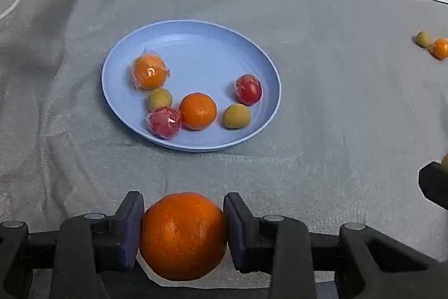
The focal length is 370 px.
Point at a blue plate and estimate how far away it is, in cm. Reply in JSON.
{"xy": [205, 57], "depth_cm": 45.3}
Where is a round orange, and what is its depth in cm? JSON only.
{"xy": [183, 231], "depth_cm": 11.9}
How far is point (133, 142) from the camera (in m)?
0.37
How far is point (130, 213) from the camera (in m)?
0.12
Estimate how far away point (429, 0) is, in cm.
63.0
